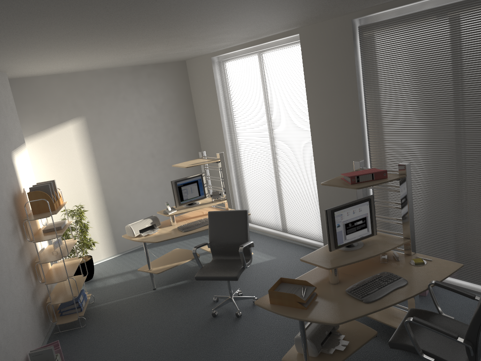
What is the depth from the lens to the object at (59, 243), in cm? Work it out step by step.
Opposite edges: (53, 248), (64, 241)
Physical span across the line of sight: about 14.9 cm
Span in the image = sqrt((64 - 53)^2 + (248 - 241)^2) = 13 px
Focal length: about 420 px
Depth = focal length * physical span / span in the image = 420 * 14.9 / 13 = 481.4 cm
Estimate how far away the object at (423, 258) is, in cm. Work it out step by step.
Opposite edges: (415, 257), (432, 260)
Physical span across the line of sight: about 14.4 cm
Span in the image = sqrt((432 - 415)^2 + (260 - 257)^2) = 17 px
Depth = focal length * physical span / span in the image = 420 * 14.4 / 17 = 355.8 cm
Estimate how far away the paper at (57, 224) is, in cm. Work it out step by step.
Opposite edges: (43, 229), (66, 223)
Physical span across the line of sight: about 28.8 cm
Span in the image = sqrt((66 - 43)^2 + (229 - 223)^2) = 24 px
Depth = focal length * physical span / span in the image = 420 * 28.8 / 24 = 504.0 cm
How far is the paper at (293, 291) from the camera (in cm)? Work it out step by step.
Opposite edges: (274, 289), (311, 294)
Physical span across the line of sight: about 28.9 cm
Span in the image = sqrt((311 - 274)^2 + (294 - 289)^2) = 37 px
Depth = focal length * physical span / span in the image = 420 * 28.9 / 37 = 328.1 cm
